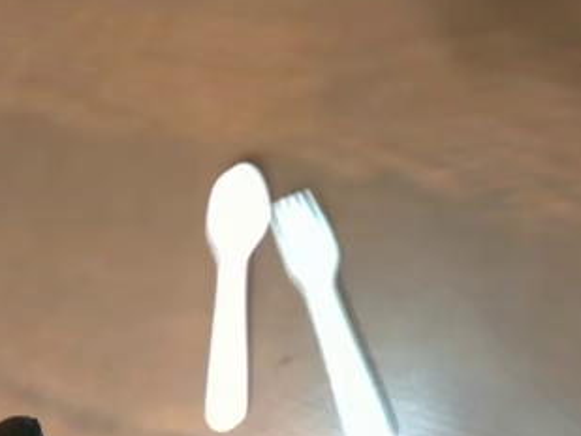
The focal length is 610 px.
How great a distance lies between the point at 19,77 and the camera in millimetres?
440

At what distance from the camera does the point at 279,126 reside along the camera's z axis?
381 mm

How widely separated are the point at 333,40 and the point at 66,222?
0.704 feet

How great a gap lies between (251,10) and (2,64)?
0.601ft

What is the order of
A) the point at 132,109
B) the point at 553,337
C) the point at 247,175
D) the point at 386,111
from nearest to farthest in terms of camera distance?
the point at 553,337 → the point at 386,111 → the point at 247,175 → the point at 132,109

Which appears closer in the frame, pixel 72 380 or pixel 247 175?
pixel 247 175

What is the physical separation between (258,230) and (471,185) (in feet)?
0.43

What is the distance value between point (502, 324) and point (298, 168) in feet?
0.50

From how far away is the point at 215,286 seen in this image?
0.39 meters

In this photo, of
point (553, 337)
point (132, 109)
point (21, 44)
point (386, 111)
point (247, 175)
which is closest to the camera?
point (553, 337)

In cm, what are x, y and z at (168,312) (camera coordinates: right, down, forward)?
(-7.7, 6.1, 40.3)

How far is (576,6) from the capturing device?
12.88 inches

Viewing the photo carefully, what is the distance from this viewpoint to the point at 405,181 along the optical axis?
1.168ft

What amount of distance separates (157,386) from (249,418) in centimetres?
6.5

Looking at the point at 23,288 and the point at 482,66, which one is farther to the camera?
the point at 23,288

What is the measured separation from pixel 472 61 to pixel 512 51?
0.02m

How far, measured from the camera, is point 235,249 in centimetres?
38.8

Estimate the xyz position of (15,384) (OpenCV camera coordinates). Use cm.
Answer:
(-18.6, 11.4, 43.8)

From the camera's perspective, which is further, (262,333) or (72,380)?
(72,380)

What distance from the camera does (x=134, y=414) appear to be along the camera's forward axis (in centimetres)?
41.0

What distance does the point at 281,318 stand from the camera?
37.9cm

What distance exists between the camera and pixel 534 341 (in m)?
0.33

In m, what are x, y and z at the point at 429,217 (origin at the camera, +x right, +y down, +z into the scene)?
(0.082, -0.001, 0.351)
